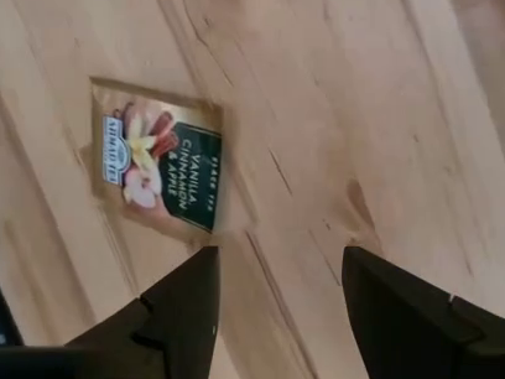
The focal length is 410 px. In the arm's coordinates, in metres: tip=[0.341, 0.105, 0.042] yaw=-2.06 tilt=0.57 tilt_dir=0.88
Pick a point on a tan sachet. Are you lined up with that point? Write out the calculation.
Tan sachet: pixel (161, 161)
Spot straight below the gripper: (346, 218)
Error right in the picture: about -0.085 m
Error up in the picture: about 0.013 m
Picture right, in the arm's axes = (cos(yaw), sin(yaw)) = (cos(-2.06), sin(-2.06)) = (-0.470, -0.883)
Picture up, in the arm's axes = (-sin(yaw), cos(yaw)) = (0.883, -0.470)
Move = error right * picture right + error up * picture up = -0.085 * (-0.470, -0.883) + 0.013 * (0.883, -0.470) = (0.051, 0.069) m
Goal = tip + move = (0.341, 0.105) + (0.051, 0.069) = (0.392, 0.174) m
Length of the move = sqrt(0.051^2 + 0.069^2) = 0.086 m
Lined up (within 0.02 m)? 0.086 >= 0.02, so no
